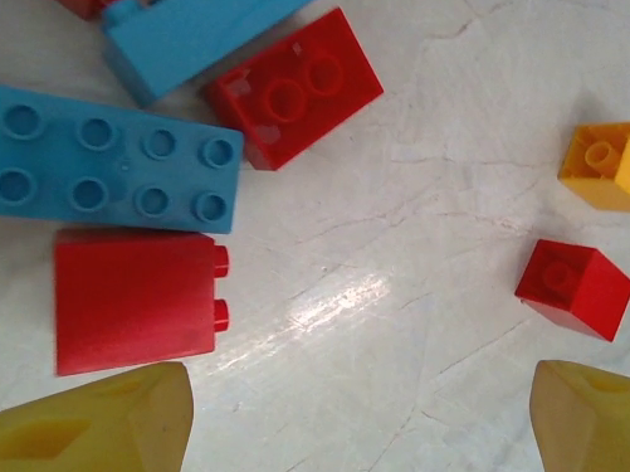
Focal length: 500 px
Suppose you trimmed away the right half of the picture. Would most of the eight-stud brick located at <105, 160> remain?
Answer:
yes
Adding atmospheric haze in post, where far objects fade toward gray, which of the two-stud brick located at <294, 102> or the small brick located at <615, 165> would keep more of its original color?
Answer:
the two-stud brick
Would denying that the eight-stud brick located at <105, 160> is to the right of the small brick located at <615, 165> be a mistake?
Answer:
no
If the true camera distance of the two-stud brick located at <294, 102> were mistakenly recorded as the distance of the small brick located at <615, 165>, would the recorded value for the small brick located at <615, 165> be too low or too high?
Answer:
too low
